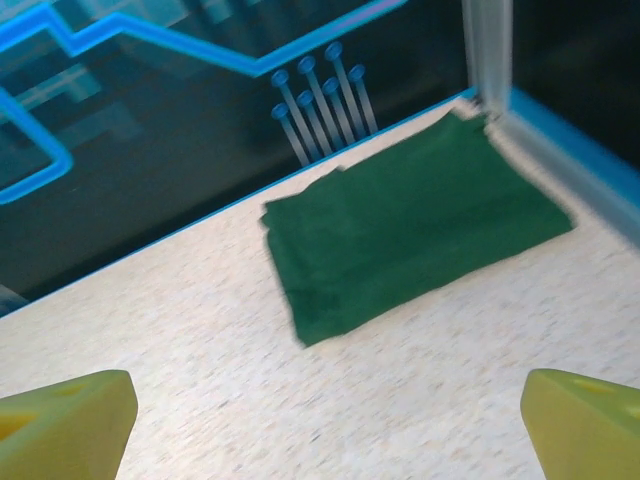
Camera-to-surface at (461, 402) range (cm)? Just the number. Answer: 30.6
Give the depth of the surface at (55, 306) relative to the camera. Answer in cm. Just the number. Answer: 56.9
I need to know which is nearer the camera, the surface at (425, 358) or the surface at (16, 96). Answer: surface at (425, 358)
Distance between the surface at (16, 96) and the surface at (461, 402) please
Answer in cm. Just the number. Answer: 54.4
